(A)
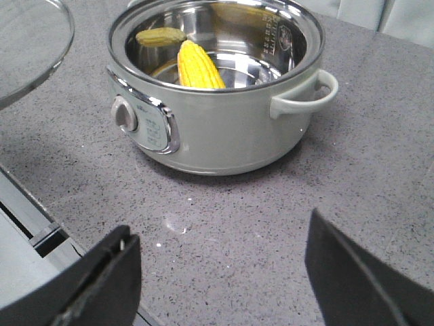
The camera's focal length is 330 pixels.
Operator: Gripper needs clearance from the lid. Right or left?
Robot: Right.
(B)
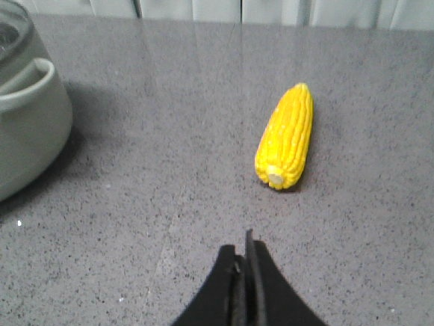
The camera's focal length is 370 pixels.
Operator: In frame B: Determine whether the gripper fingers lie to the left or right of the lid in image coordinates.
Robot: Right.
